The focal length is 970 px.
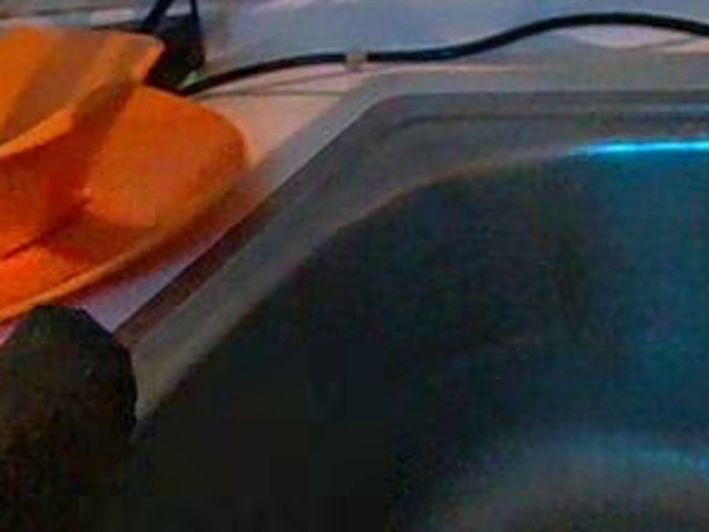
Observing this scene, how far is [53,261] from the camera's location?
0.377 meters

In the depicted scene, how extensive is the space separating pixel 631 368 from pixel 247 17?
0.294m

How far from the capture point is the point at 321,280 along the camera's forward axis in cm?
36.2

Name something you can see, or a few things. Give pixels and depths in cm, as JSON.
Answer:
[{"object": "sink", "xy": [407, 330], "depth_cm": 39.6}]

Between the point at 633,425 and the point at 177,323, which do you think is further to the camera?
the point at 633,425

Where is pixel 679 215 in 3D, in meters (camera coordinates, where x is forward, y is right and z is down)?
(0.385, 0.133, -0.020)

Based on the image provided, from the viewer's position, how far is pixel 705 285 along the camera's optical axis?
1.286 ft

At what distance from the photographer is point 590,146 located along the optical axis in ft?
1.282

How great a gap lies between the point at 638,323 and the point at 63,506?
364 millimetres

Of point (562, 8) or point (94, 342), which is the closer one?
point (94, 342)

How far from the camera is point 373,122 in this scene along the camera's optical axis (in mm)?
445

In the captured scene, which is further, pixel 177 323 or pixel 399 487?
pixel 399 487

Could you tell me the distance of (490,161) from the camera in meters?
0.399

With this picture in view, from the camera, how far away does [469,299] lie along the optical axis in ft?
1.338

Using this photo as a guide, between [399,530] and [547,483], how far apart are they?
0.077 m

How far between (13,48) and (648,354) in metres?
0.336

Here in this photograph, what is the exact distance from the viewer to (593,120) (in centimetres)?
40.4

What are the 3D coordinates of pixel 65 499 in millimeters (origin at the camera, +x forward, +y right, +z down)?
(79, -24, 20)
